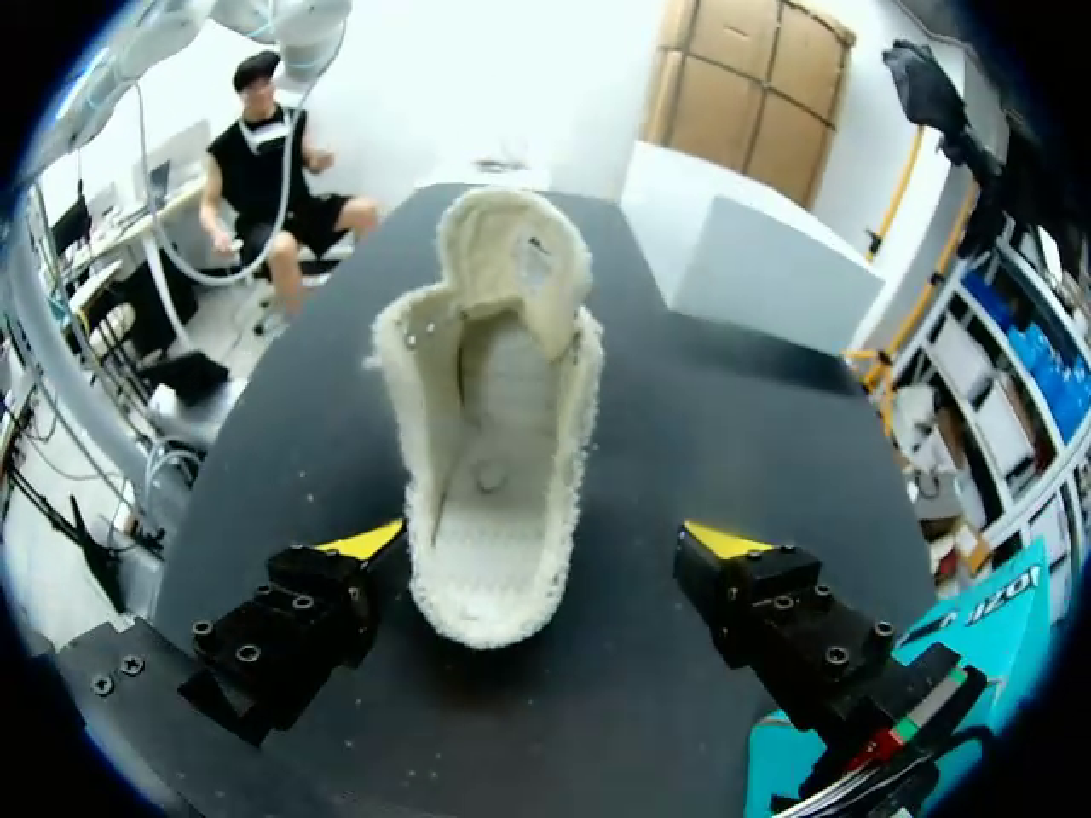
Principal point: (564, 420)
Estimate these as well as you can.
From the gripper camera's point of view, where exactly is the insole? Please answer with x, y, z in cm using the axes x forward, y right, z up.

(17.8, -3.0, -6.6)

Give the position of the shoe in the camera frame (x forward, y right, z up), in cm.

(26.7, -4.5, 3.8)

